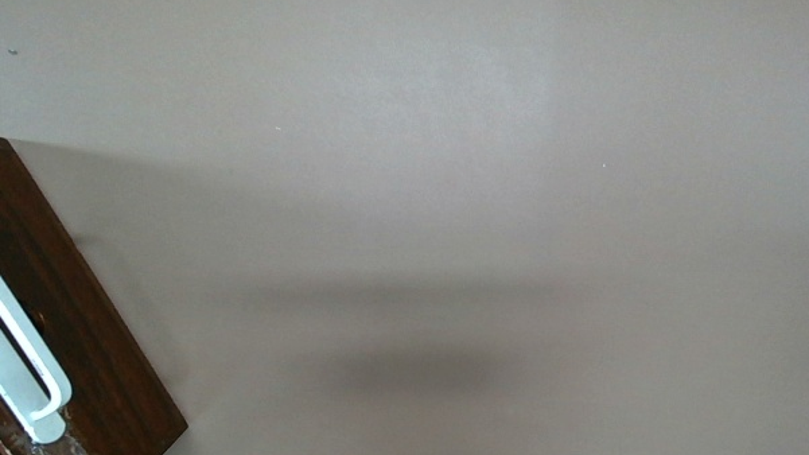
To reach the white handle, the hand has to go left.
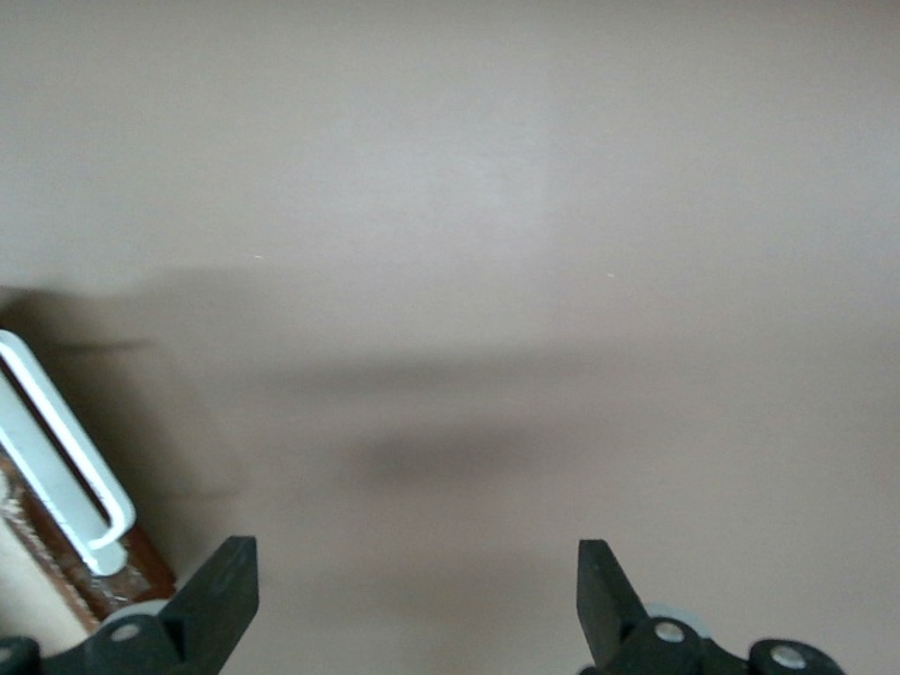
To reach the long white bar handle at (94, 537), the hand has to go left.
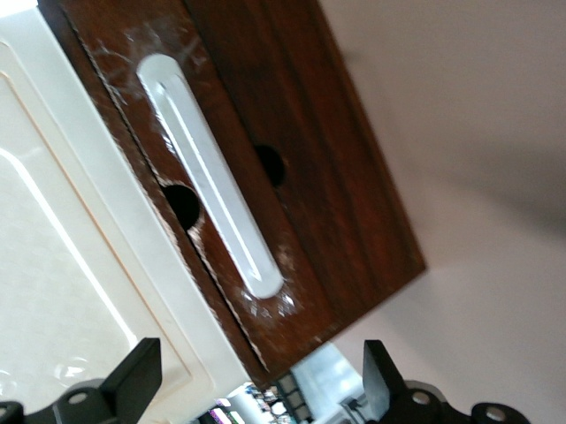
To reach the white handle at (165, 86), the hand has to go left.
